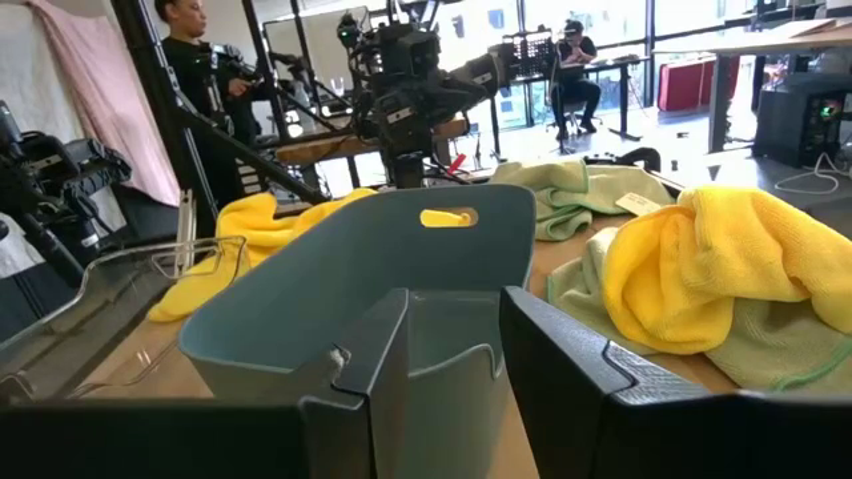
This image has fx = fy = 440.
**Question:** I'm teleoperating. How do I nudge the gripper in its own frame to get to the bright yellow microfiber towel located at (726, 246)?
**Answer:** Right 17.3 centimeters / down 4.1 centimeters / forward 14.9 centimeters.

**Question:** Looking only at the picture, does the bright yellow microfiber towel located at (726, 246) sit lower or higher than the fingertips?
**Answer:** Higher.

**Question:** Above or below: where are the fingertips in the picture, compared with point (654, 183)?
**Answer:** Below.

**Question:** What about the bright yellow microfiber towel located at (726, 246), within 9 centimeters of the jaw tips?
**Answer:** No.

